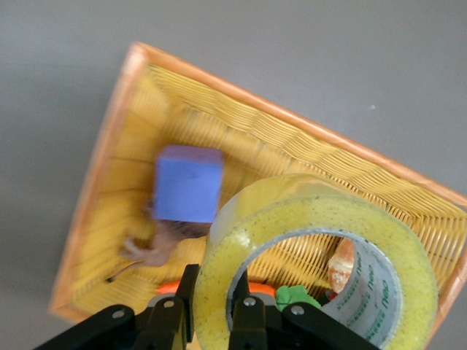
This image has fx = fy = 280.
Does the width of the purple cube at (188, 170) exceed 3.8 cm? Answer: yes
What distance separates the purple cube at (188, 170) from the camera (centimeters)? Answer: It's roughly 26.4 cm from the lens.
